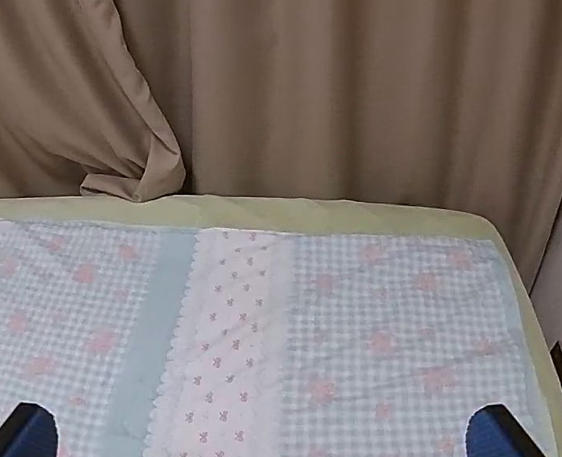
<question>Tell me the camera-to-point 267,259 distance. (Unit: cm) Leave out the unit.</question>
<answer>82.6</answer>
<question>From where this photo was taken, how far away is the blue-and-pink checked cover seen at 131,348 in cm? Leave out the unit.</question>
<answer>68.5</answer>
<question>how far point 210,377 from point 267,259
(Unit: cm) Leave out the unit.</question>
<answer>24.7</answer>
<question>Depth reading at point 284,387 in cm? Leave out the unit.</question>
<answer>63.4</answer>
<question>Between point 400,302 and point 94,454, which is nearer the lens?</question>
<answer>point 94,454</answer>
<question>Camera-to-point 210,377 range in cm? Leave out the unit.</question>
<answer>65.0</answer>
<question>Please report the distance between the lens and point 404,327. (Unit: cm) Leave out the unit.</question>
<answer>70.7</answer>
